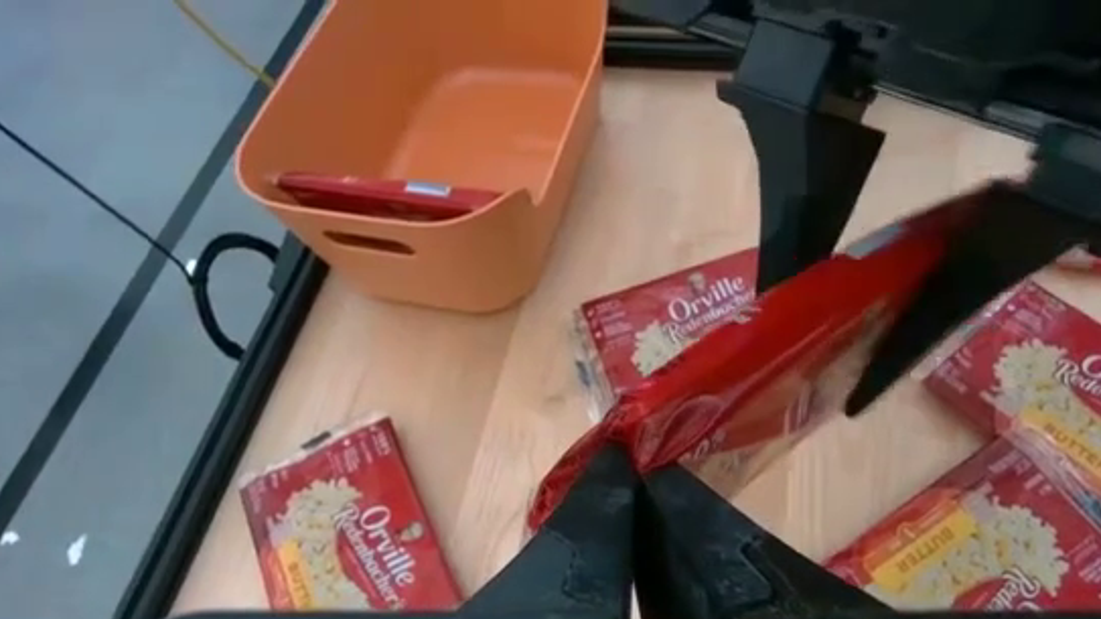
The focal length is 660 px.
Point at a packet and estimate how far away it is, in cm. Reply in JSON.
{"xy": [347, 544], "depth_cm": 38.0}
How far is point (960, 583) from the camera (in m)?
0.328
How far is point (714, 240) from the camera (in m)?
0.465
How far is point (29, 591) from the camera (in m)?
1.317
